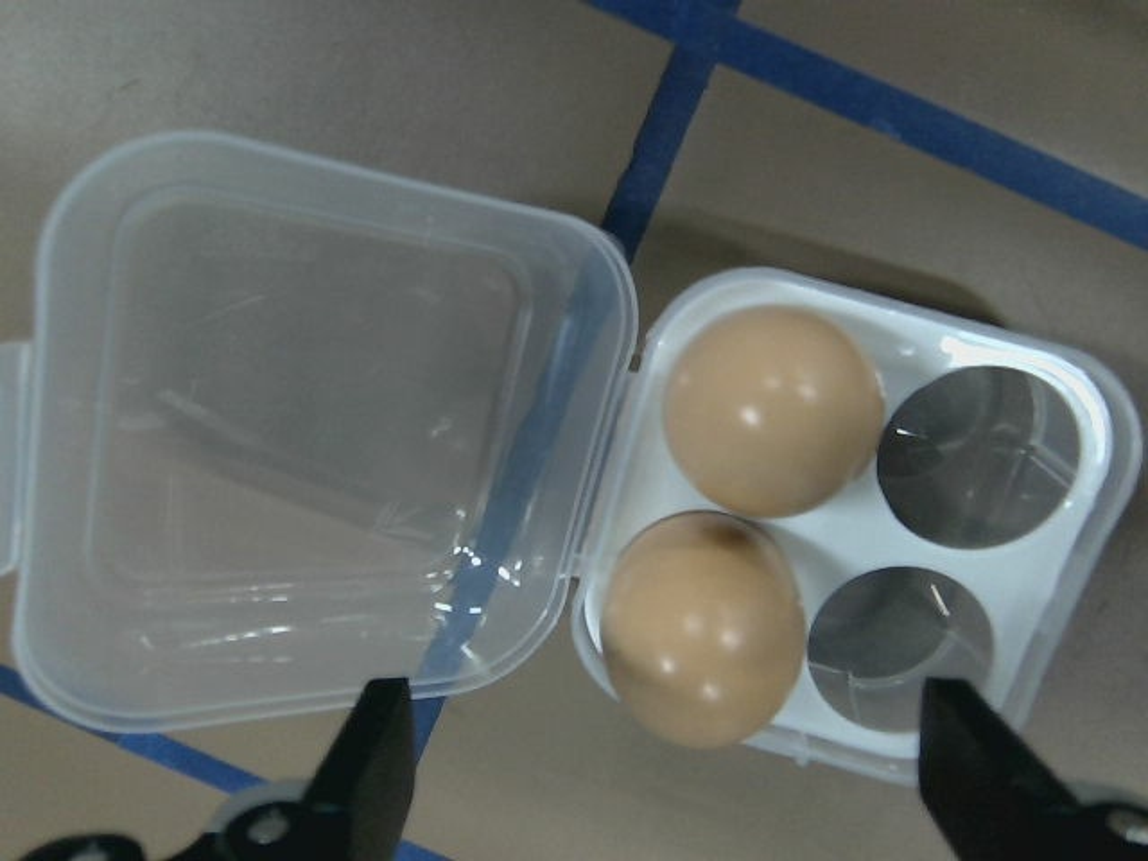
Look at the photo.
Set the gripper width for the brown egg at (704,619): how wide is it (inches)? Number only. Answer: 1.5
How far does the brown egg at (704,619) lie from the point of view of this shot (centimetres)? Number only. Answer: 15.5
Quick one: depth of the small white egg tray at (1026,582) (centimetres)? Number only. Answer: 17.6
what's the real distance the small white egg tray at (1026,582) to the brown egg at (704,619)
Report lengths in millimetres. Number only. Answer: 75
